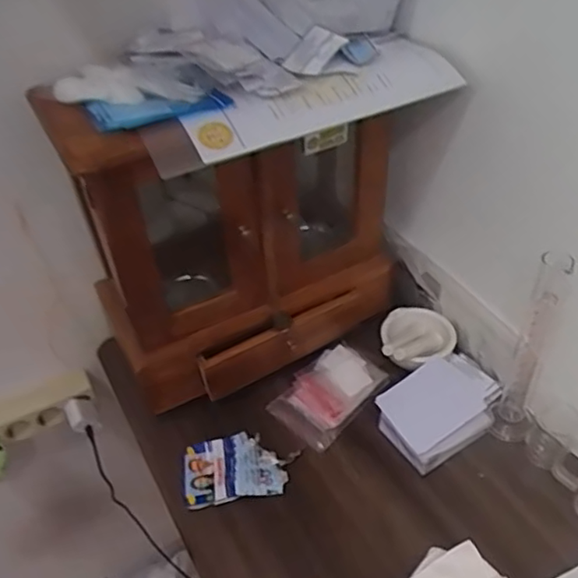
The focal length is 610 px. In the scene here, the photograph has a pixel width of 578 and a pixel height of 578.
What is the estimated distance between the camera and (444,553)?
0.649 m

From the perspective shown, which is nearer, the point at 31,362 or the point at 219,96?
the point at 219,96

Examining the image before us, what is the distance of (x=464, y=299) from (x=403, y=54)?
1.177 ft

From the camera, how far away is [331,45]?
623 millimetres

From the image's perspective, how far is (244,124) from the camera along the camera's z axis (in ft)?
1.907

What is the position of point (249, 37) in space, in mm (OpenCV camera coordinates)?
(-42, -267, 642)

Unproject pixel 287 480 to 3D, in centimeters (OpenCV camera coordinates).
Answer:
(-0.1, 23.2, 73.4)

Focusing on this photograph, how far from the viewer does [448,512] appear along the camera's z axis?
69.0 cm

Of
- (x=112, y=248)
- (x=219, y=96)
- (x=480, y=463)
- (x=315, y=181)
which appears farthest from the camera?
(x=315, y=181)

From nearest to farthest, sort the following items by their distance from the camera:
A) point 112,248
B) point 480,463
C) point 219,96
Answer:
point 219,96 → point 112,248 → point 480,463

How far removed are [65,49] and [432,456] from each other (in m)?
0.684

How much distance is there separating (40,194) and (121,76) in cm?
21.3

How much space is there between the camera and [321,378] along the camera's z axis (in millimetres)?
836

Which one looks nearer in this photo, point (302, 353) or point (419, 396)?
point (419, 396)

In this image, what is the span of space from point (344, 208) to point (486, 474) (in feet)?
1.383

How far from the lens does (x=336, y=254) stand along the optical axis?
830 millimetres

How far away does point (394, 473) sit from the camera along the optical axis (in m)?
0.731

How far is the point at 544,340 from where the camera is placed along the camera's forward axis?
69.4 cm

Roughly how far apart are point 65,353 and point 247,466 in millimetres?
362

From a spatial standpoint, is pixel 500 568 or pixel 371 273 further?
pixel 371 273

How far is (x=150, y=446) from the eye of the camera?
2.590 feet

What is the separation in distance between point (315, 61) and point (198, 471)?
49.9 centimetres

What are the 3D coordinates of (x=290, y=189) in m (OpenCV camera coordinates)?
(0.001, -0.113, 0.691)
